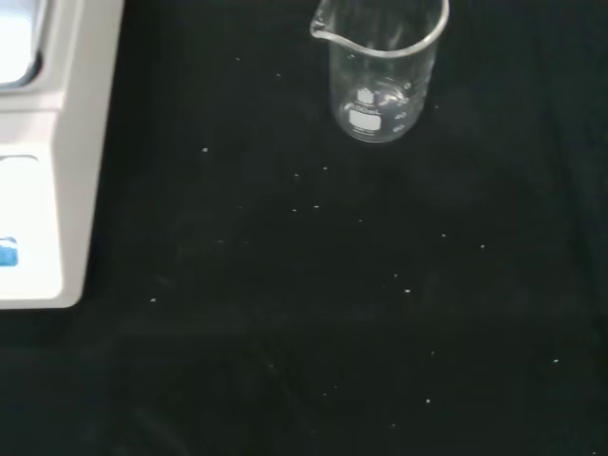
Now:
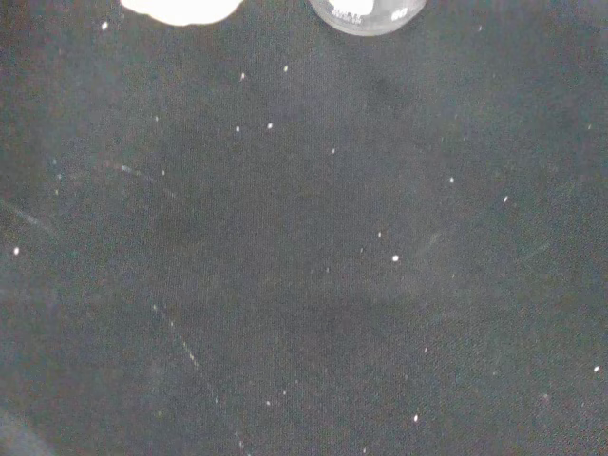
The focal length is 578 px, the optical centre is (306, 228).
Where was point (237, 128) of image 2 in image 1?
[294, 210]
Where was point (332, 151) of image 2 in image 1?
[360, 220]
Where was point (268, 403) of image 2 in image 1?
[324, 392]
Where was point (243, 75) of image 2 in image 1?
[297, 175]
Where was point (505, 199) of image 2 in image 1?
[483, 246]
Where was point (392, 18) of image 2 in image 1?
[395, 130]
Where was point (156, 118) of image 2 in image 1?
[241, 206]
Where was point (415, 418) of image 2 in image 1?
[428, 399]
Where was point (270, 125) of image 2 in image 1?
[316, 206]
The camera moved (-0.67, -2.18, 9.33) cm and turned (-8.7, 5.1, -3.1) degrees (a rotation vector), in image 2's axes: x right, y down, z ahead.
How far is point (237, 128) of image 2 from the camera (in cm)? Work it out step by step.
Same point in image 1: (294, 210)
Lens distortion: small
With the camera's turn undone = (294, 210) rotated by (8.7, -5.1, 3.1) degrees = (245, 119)
Disparity in y = 119 - 128 = -9 px, too small to triangulate
Estimated depth ≈ 20.7 cm
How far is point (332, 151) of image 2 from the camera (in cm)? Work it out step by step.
Same point in image 1: (360, 220)
Lens distortion: small
With the camera's turn undone = (360, 220) rotated by (8.7, -5.1, 3.1) degrees = (311, 133)
Disparity in x = 311 - 332 = -21 px
Pixels from centre = 311 - 306 = 5 px
Depth = (focal length * move right - pixels from centre * move ahead) / disparity = (578 * (-0.67) - 5 * 9.33) / (-21) = (-387.26 - 46.65) / (-21) = -433.91 / (-21) = 20.7 cm
